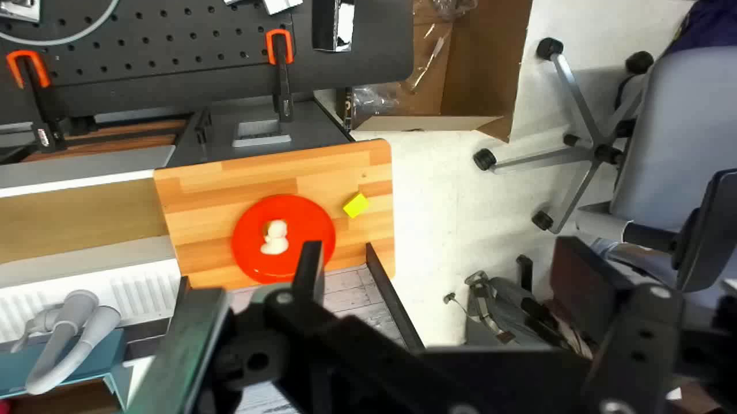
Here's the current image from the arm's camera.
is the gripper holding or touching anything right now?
it doesn't look like it's holding anything.

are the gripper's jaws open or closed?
they look open

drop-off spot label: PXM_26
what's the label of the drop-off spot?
PXM_26

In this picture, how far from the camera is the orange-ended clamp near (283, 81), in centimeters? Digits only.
55.3

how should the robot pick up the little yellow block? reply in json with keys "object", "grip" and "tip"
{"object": "yellow block", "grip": "pinch opposite sides", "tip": "close gently and lift straight up"}

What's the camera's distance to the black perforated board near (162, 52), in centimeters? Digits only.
50.9

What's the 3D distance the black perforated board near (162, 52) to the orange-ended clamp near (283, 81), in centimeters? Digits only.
14.6

